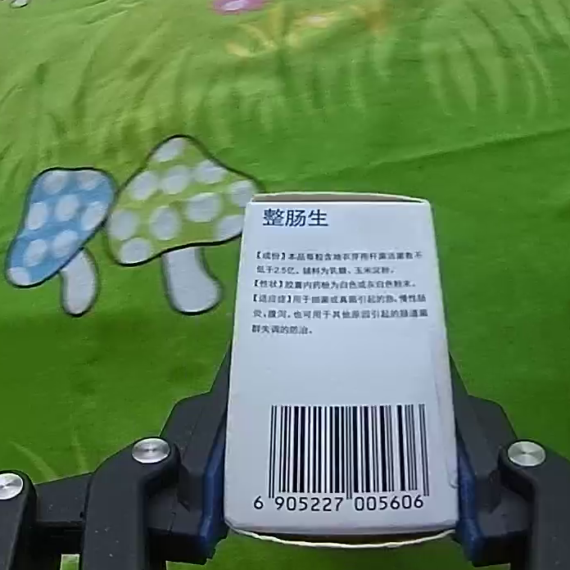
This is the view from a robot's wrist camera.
Q1. How wide is the white medicine box at (341, 355) from the gripper's point of view?
A: 4.0 cm
B: 0.9 cm
C: 1.9 cm
D: 0.4 cm
A1. A

Q2. In terms of depth, which comes first from the camera: the green cartoon tablecloth at (427, 84) or the white medicine box at (341, 355)?
A: the green cartoon tablecloth
B: the white medicine box
A2. B

